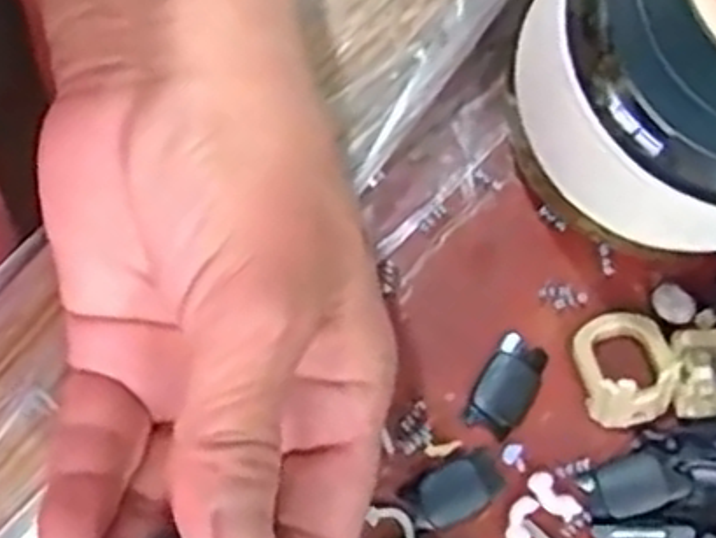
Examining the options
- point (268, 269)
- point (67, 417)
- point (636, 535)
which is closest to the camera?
point (268, 269)

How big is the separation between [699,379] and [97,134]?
151mm

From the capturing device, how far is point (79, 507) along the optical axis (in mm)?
196

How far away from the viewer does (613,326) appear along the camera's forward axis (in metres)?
0.256

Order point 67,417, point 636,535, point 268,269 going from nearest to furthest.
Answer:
point 268,269 < point 67,417 < point 636,535

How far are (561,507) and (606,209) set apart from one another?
75 mm

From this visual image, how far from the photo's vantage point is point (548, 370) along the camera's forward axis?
0.260 m

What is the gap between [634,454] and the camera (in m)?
0.255

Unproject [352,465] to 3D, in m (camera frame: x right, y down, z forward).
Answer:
(-0.001, 0.039, 0.210)

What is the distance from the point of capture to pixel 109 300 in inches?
8.38

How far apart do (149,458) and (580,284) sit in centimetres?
11.3

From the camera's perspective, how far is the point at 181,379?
214mm

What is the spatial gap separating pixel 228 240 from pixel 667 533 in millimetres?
137

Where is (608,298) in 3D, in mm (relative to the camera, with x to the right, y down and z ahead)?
(62, 7, 263)

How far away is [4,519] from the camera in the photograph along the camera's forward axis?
9.32 inches

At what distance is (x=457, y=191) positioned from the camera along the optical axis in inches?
10.41

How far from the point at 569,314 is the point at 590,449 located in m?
0.033

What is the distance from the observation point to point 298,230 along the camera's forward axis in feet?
0.610

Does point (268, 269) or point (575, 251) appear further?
point (575, 251)

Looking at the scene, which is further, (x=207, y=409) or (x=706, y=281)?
(x=706, y=281)

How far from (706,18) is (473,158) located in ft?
0.357

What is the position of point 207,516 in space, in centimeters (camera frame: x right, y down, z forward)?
(-2.6, 4.2, 18.1)

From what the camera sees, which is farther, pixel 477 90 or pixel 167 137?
pixel 477 90
